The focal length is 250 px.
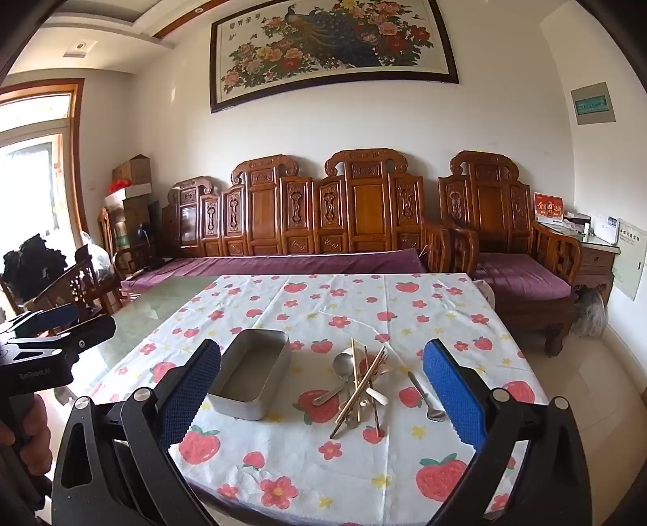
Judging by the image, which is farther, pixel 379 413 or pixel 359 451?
pixel 379 413

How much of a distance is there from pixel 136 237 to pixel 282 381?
2.007m

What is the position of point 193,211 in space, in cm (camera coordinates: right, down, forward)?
(-104.7, -50.9, 180.2)

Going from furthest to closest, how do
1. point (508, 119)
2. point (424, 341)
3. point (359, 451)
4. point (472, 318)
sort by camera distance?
1. point (508, 119)
2. point (472, 318)
3. point (424, 341)
4. point (359, 451)

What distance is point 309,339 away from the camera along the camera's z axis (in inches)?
23.23

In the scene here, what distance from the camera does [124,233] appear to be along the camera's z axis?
160.1 centimetres

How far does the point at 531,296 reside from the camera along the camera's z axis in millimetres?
805

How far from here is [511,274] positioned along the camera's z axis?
0.961 m

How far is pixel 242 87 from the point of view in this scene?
1.408 m

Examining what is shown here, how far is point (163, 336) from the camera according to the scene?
0.627 metres

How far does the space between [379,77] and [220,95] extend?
1.196 meters

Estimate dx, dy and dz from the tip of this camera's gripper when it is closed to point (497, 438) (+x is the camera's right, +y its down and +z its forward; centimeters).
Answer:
(4.8, 1.0, -8.4)

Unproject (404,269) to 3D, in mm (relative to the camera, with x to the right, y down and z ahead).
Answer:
(407, -18, 1194)

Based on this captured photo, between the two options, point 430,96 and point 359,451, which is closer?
point 359,451

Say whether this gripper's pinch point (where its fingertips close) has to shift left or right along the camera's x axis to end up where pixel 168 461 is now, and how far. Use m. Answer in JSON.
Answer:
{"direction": "left", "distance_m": 0.042}

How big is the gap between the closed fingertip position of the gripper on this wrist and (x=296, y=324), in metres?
0.538

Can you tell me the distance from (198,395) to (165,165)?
241.0 cm

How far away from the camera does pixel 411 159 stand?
1400 millimetres

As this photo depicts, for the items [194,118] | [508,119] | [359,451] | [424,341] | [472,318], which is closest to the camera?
[359,451]

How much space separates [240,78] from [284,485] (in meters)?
2.167

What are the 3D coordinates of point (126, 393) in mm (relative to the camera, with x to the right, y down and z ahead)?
(-454, 280, 393)

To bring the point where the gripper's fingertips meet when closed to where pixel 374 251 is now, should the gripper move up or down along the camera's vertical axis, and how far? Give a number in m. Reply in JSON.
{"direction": "up", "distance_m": 0.169}

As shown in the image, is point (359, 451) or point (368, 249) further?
point (368, 249)

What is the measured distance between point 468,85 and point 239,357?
6.411ft

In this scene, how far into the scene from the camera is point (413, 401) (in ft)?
1.241

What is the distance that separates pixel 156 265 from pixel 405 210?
192.2 centimetres

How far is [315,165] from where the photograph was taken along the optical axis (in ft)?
5.094
